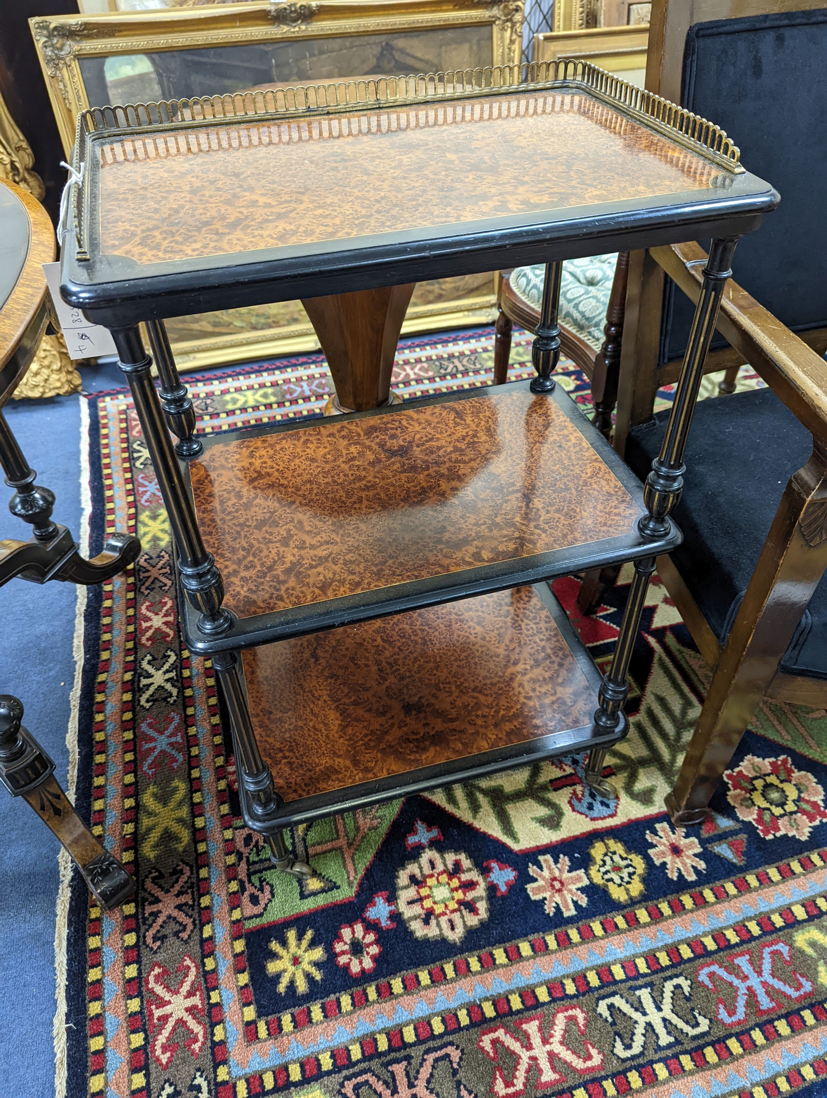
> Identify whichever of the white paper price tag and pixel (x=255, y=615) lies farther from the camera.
The white paper price tag
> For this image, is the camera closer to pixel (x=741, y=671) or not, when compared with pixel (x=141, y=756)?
Yes
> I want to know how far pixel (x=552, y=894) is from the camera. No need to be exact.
24 inches
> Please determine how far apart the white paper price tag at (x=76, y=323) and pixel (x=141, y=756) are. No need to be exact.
12 inches
